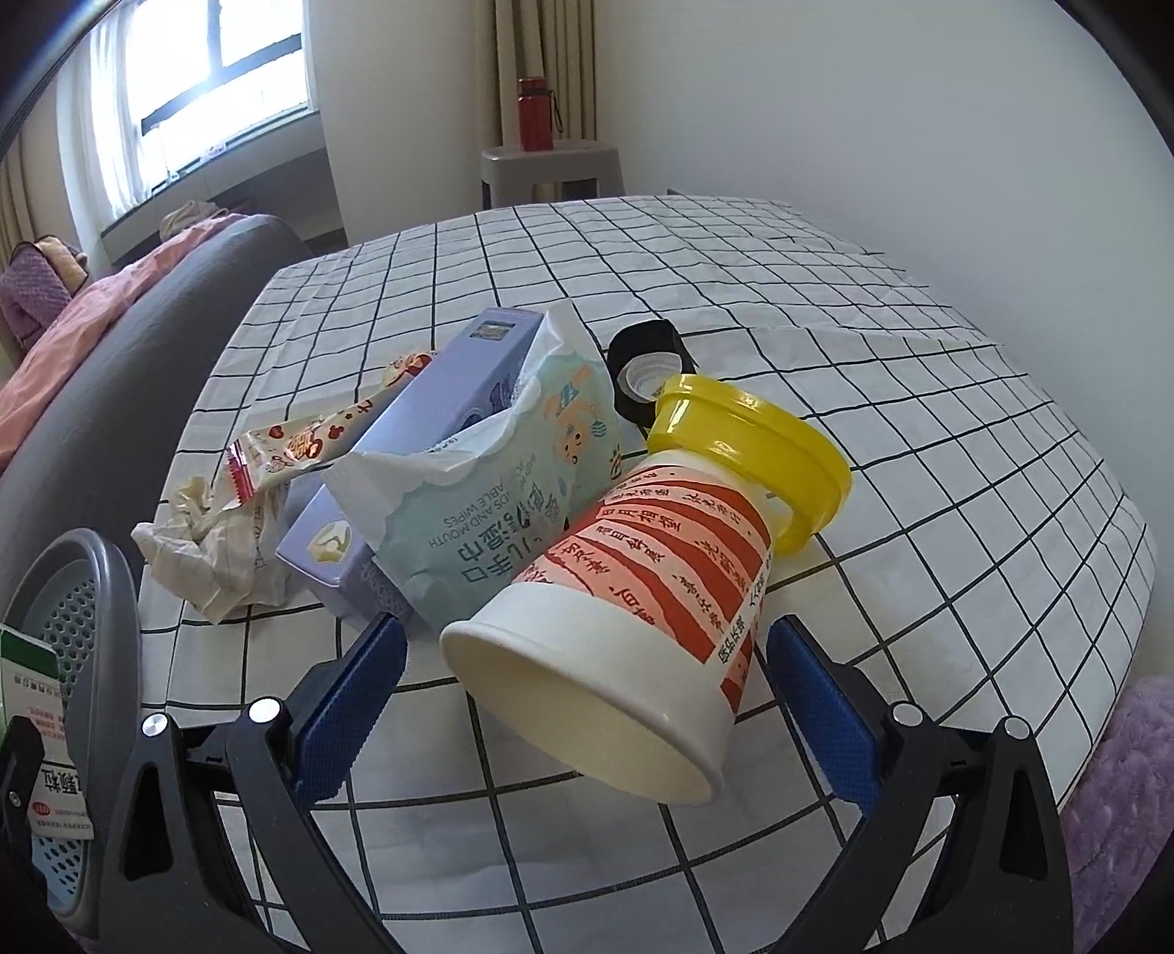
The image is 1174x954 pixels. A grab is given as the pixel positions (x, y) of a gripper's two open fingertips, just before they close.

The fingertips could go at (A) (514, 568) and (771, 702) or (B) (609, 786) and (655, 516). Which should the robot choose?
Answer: A

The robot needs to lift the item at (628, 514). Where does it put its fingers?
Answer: [[572, 509], [780, 692]]

